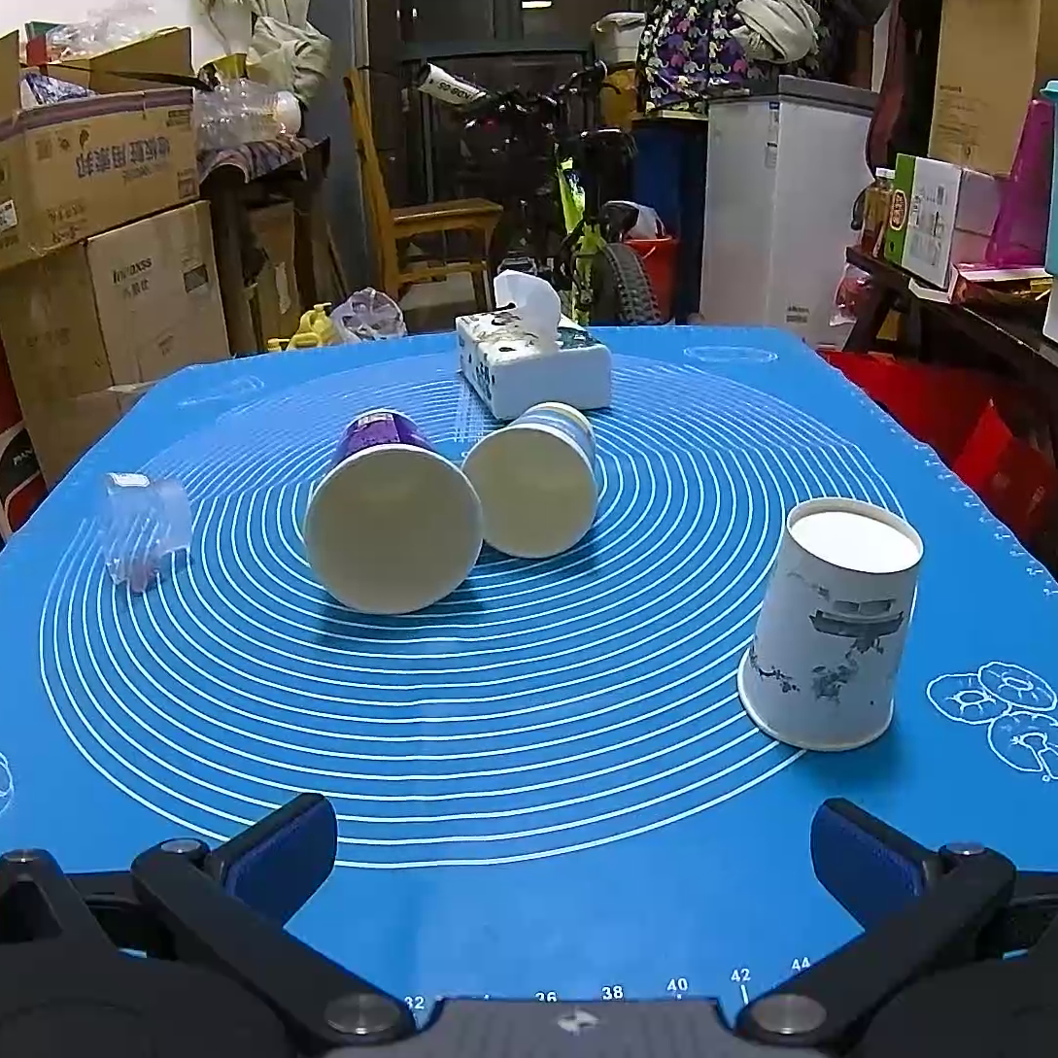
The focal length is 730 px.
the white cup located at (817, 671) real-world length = 9.5cm
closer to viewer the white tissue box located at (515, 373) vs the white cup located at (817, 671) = the white cup
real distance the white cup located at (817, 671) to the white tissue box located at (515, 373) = 32.9cm
